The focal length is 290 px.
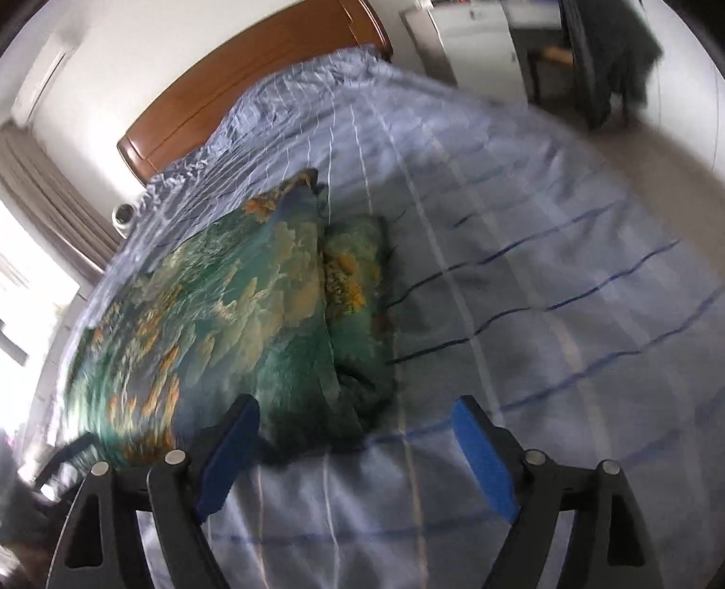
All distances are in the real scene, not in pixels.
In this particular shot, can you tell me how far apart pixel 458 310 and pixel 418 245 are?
0.238 ft

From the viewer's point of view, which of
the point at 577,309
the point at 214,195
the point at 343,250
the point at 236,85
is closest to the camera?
the point at 577,309

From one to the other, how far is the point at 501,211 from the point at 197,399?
0.233 meters

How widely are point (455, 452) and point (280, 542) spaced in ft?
0.374

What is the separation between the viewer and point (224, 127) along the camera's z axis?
47.89 inches

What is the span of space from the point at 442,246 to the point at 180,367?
0.200m

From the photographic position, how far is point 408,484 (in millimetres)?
116

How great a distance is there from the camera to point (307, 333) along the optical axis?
14.0 centimetres

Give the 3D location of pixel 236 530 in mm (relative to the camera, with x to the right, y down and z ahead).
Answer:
(-80, 149, 127)

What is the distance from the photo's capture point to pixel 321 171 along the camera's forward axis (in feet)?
1.274

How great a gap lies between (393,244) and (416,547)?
0.695 ft

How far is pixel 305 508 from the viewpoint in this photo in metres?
0.127

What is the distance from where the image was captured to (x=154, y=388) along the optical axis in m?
0.156

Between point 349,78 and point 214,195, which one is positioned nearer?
point 214,195

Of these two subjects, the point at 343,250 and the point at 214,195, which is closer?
the point at 343,250

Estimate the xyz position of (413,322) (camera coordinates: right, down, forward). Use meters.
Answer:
(0.032, 0.018, 0.181)

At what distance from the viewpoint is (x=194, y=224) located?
1.827 feet

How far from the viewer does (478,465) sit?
76 millimetres

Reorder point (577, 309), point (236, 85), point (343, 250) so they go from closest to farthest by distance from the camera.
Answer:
point (577, 309)
point (343, 250)
point (236, 85)

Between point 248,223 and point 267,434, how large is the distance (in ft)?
0.647

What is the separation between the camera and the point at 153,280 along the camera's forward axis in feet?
0.921

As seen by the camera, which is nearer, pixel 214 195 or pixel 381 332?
pixel 381 332

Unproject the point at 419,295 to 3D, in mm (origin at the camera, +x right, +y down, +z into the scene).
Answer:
(38, 1, 192)
